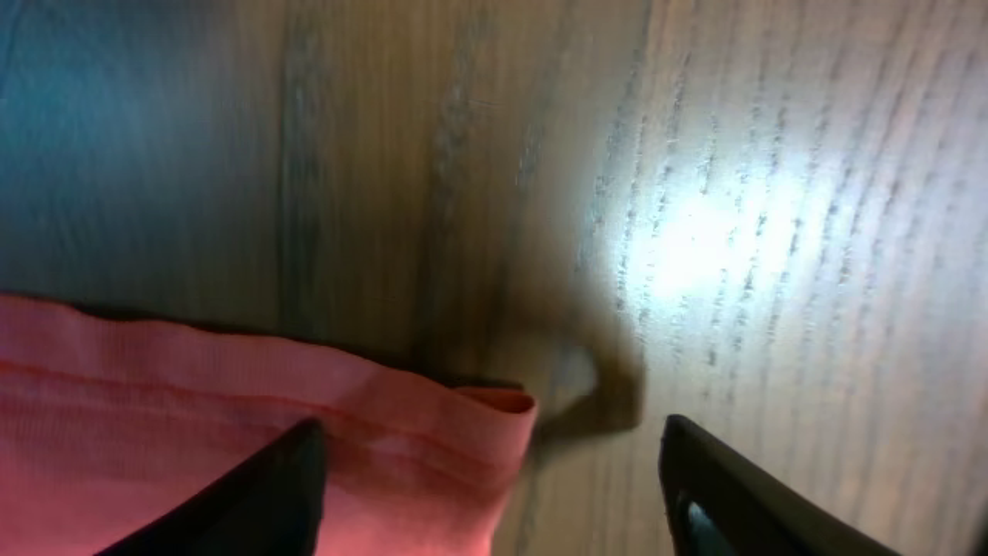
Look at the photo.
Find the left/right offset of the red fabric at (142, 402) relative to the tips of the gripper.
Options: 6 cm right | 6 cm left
6 cm left
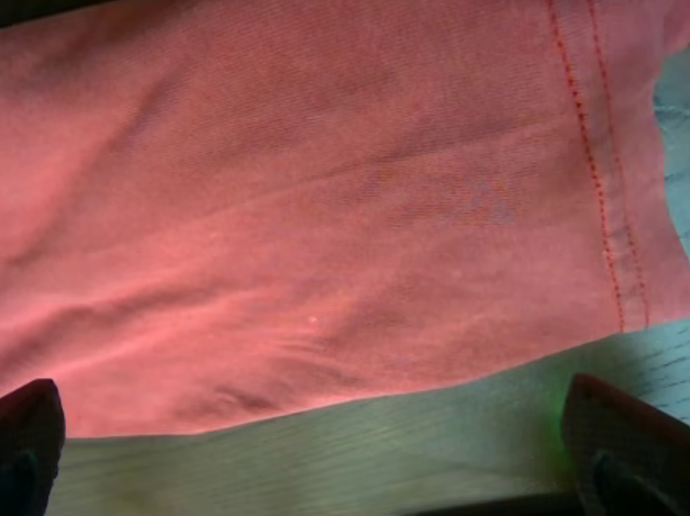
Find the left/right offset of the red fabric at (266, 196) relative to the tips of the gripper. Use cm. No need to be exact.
1 cm left.
